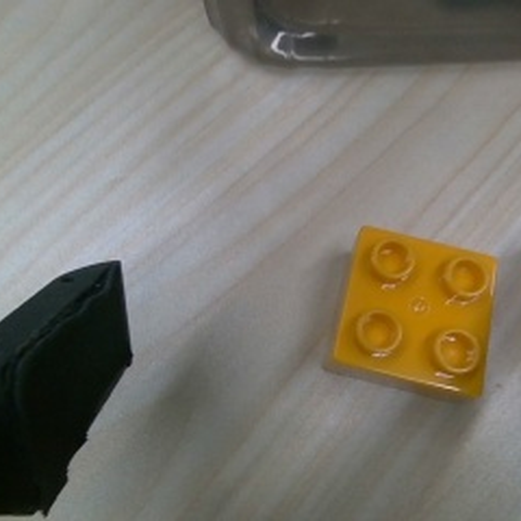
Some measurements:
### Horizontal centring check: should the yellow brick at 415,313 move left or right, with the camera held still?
Left.

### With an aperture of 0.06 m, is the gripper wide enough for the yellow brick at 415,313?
Yes.

